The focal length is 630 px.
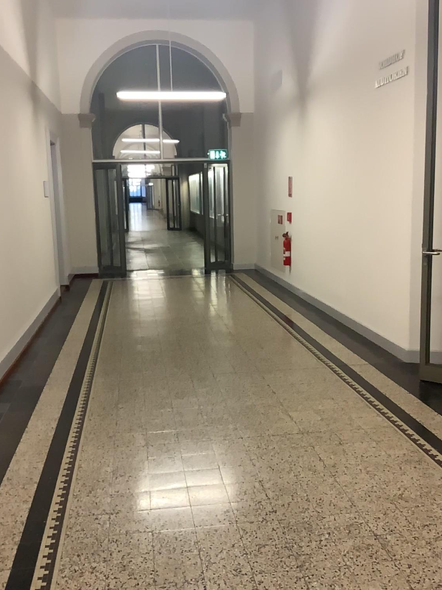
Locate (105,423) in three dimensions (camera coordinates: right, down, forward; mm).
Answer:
(-782, 867, 4237)

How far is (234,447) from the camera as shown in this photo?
3840 mm

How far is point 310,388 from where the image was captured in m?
4.88

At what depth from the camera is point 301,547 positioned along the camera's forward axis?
2.77m

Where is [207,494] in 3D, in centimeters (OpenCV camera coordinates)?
(-7, 103, 326)

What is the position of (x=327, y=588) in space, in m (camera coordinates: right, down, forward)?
(0.42, 1.15, 2.50)

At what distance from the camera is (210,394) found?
481cm

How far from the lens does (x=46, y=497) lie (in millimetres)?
3253

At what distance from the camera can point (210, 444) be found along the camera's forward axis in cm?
389

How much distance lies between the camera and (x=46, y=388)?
493 cm

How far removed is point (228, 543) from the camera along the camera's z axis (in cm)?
280

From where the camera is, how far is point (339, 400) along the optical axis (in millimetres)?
4609
